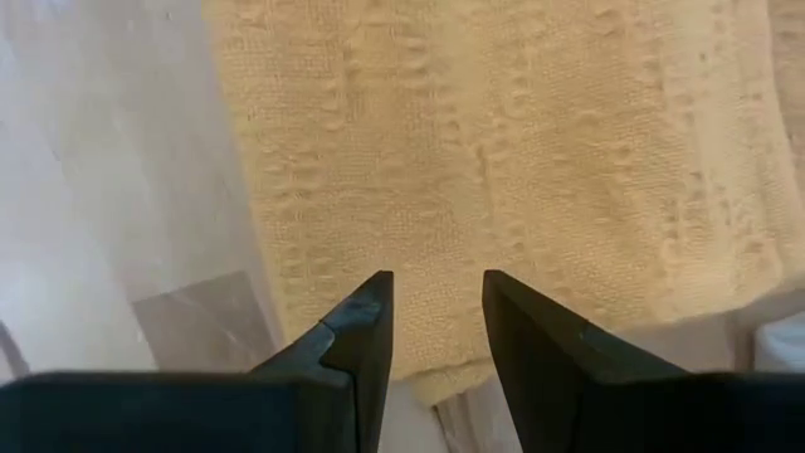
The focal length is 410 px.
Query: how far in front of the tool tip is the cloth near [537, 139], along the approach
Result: 0.045 m
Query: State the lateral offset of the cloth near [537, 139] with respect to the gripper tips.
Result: 0.035 m right
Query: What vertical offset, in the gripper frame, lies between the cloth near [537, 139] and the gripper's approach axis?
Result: 0.035 m up
